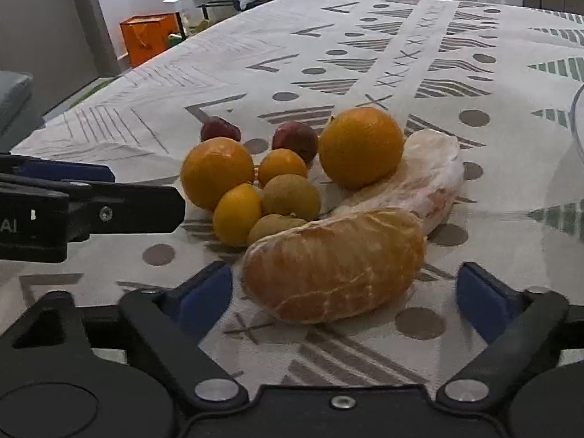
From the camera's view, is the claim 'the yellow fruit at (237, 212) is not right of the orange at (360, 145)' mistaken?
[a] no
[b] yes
a
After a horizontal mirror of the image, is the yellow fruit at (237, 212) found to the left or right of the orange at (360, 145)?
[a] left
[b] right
b
